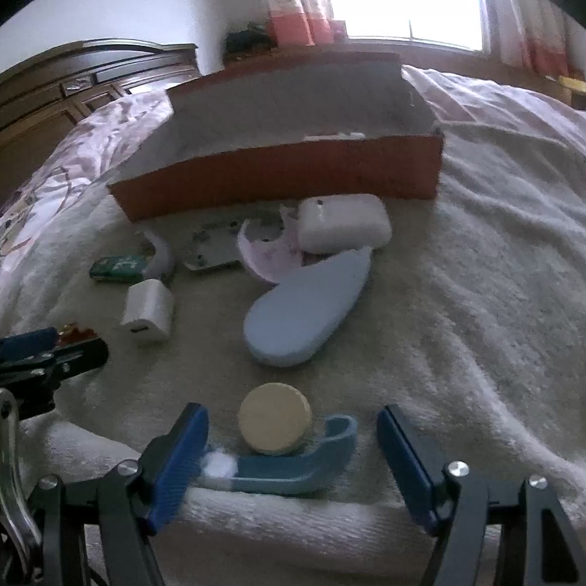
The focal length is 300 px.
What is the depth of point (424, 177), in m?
0.171
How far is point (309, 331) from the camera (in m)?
0.136
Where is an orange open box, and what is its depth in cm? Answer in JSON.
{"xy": [284, 172], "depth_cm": 18.8}
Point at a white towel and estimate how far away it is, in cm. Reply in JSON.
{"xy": [497, 315], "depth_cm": 13.2}
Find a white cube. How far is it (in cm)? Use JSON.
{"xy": [146, 309], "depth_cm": 15.0}
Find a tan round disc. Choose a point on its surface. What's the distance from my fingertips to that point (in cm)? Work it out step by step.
Where the fingertips would meet: pixel (293, 412), depth ≈ 12.9 cm
Tan round disc: pixel (274, 424), depth ≈ 12.0 cm
Ahead = object depth - fingertip depth = 12.0 - 12.9 = -0.9 cm
Right of the fingertips ≈ -0.8 cm
Down from the fingertips ≈ 0.3 cm
Distance = √(ahead² + right² + down²) = √((-0.9)² + (-0.8)² + 0.3²) = 1.2 cm
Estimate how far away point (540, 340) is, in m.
0.118
